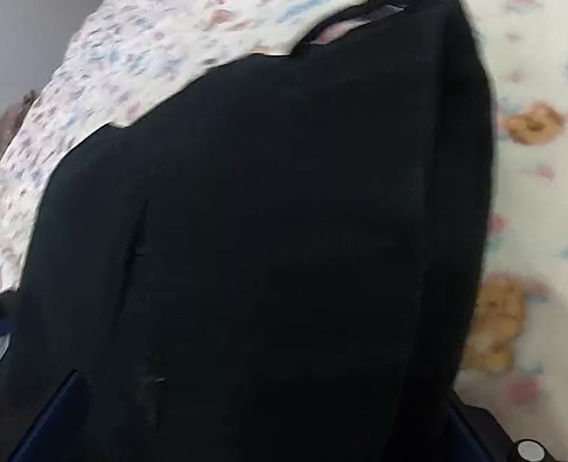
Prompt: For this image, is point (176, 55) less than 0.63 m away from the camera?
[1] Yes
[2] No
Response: [1] Yes

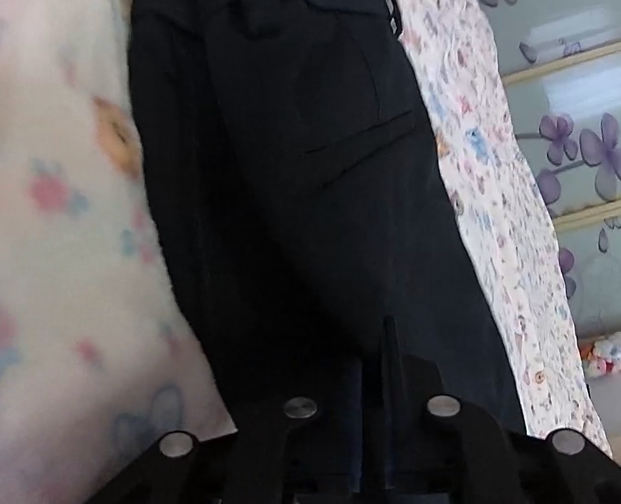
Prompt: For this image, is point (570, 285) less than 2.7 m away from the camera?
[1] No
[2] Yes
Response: [2] Yes

